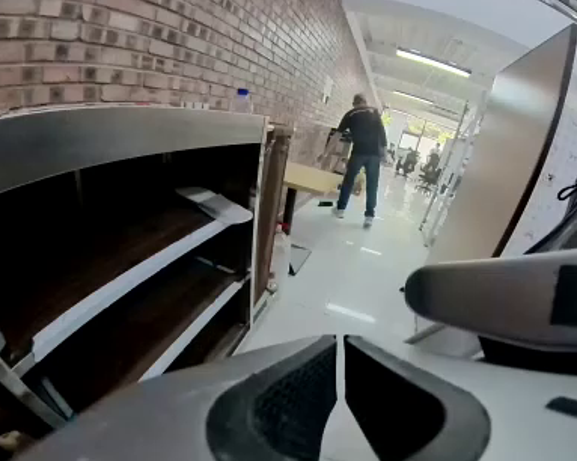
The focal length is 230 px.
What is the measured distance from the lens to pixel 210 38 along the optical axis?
0.87 m

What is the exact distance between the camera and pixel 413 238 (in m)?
2.68

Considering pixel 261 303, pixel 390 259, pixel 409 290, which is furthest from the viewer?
pixel 390 259

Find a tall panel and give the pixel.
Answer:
[517, 136]

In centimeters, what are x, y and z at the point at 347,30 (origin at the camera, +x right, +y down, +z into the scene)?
(63.1, -260.5, 231.3)

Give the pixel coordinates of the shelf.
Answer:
[112,241]

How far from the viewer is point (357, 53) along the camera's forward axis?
309.4cm

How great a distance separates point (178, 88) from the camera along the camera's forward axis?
2.845 feet

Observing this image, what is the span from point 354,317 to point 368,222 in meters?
1.73

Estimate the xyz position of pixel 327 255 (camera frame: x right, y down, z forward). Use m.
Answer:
(0.356, 0.231, 2.067)

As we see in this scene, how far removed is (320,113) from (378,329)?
8.002ft

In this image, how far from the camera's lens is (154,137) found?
13.80 inches

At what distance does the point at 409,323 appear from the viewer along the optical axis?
138.5 centimetres

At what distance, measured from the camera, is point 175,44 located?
744mm

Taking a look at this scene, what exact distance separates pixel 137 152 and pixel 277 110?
1599 millimetres

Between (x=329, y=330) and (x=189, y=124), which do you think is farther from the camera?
(x=329, y=330)

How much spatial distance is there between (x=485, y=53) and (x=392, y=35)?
5.159 feet

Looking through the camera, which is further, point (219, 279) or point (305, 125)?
point (305, 125)

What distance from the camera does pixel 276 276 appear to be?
4.609 ft

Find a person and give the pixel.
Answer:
(362, 155)
